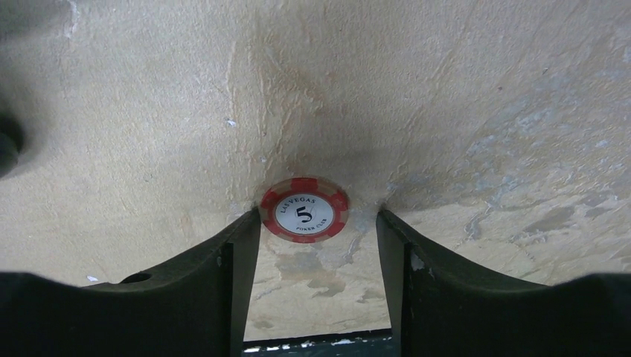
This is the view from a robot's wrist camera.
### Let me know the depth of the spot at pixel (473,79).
Maybe 10.8 cm.

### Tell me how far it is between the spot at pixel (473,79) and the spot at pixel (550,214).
The distance is about 8.6 cm.

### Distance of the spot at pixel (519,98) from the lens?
The camera is 11.2 cm from the spot at pixel (519,98).

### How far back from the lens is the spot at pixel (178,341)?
Roughly 6.5 cm.

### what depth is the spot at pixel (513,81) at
Looks like 10.8 cm.

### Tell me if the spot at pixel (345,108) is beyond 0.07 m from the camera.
Yep.

